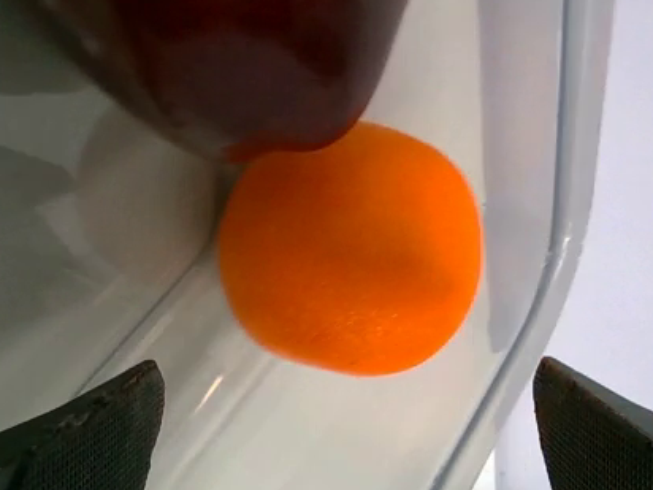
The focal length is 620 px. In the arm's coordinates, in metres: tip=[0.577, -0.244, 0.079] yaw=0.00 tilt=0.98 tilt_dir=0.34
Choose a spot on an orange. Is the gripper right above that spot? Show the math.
Orange: pixel (349, 240)
Spot straight below the gripper: (287, 336)
Offset right in the image ≈ 0.015 m
Offset up in the image ≈ 0.023 m
Image right, in the arm's axes = (cos(yaw), sin(yaw)) = (cos(0.00), sin(0.00)) = (1.000, 0.000)
Image up, in the arm's axes = (-sin(yaw), cos(yaw)) = (0.000, 1.000)
Move = offset right × image right + offset up × image up = 0.015 × (1.000, 0.000) + 0.023 × (0.000, 1.000) = (0.015, 0.023) m
New position = tip + move = (0.577, -0.244) + (0.015, 0.023) = (0.592, -0.221) m
Distance to move = √(0.015² + 0.023²) = 0.027 m
Lined up (within 0.02 m)? 0.027 ≥ 0.02, so no
